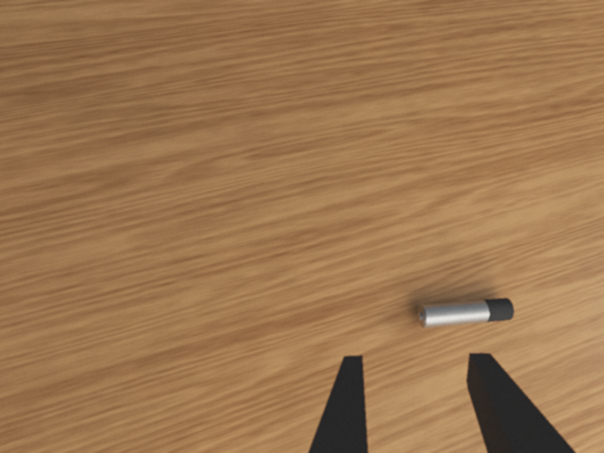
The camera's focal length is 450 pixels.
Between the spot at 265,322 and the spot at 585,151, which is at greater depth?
The spot at 585,151
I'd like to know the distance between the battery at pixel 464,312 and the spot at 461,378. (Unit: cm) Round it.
Approx. 3 centimetres
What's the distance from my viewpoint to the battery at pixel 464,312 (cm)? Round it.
Approx. 20 centimetres
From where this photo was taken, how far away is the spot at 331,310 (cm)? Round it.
Approx. 20 centimetres
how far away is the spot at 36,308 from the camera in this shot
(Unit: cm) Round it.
Approx. 19 centimetres
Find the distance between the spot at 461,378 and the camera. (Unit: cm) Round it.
Approx. 20 centimetres
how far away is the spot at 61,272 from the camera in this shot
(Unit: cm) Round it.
Approx. 19 centimetres
